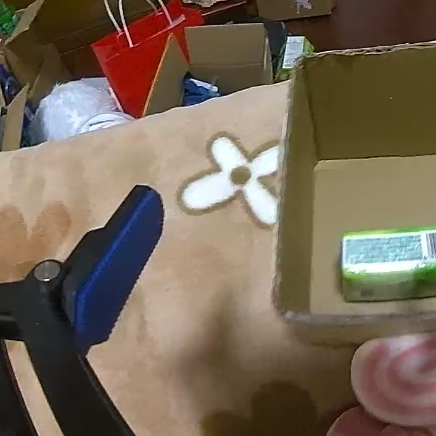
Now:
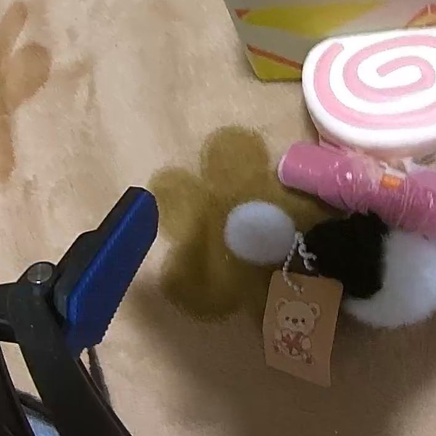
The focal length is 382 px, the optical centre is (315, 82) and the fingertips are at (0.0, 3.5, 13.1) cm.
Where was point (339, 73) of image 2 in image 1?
[383, 372]
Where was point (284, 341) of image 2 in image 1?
out of view
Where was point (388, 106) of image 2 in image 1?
[423, 398]
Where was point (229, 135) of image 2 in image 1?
[276, 387]
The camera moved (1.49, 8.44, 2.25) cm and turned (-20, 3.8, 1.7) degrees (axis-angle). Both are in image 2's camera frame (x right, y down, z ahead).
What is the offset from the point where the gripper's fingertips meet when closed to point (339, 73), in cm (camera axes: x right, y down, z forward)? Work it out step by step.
Match in image 1: (383, 372)
Lens distortion: too large to triangulate
Estimated depth ≈ 16.1 cm
Right of the camera = (x - centre x) × depth / focal length = (339 - 315) × 16.1 / 382 = 1.0 cm
Down from the camera = (y - centre y) × depth / focal length = (73 - 82) × 16.1 / 382 = -0.4 cm
Offset = (right, down, depth) - fingertips = (1.0, -0.4, 16.1) - (0.0, 3.5, 13.1) = (1.0, -3.9, 3.0) cm
Would closing now pinch that exact spot? no
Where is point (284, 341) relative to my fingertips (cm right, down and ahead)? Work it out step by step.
Match in image 1: out of view, so can't triangulate
Estimated depth ≈ 14.0 cm
Right of the camera ≈ -1.4 cm
Down from the camera ≈ 11.5 cm
Offset = (right, down, depth) - fingertips = (-1.4, 11.5, 14.0) - (0.0, 3.5, 13.1) = (-1.4, 8.0, 0.9) cm
Would closing now pinch that exact spot? no
